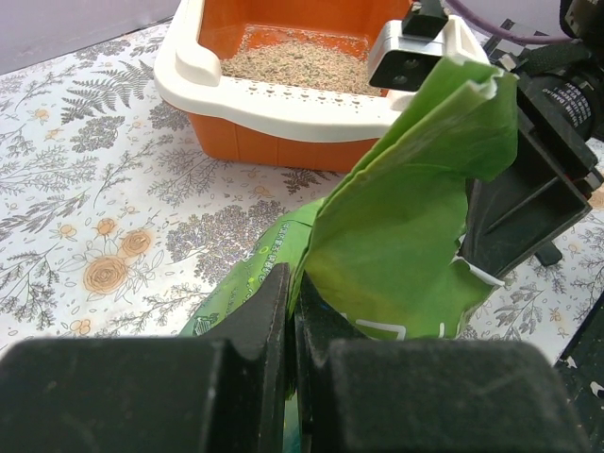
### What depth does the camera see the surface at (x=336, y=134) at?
About 32.9 centimetres.

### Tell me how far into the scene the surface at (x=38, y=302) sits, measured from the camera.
About 32.8 centimetres.

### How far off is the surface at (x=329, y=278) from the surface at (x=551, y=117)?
About 16.2 centimetres.

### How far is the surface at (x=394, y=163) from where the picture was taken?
About 10.7 centimetres.

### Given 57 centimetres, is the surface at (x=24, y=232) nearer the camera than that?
Yes.

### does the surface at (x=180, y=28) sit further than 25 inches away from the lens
No.

